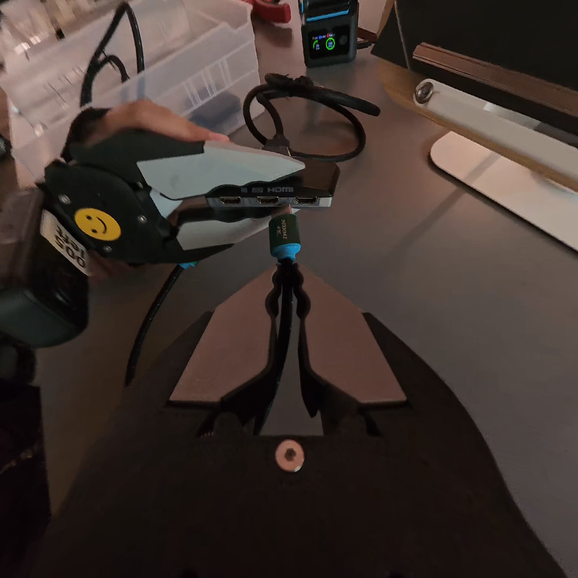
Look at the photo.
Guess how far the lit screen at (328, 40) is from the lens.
Its depth is about 33.6 centimeters.
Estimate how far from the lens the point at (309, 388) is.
The depth is 7.3 centimeters.
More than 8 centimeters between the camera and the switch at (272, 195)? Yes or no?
Yes.
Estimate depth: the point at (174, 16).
36.3 centimeters.
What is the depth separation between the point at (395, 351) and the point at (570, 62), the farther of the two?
Around 4.1 centimeters, I think.
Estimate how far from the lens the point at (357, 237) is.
Maybe 23.7 centimeters.
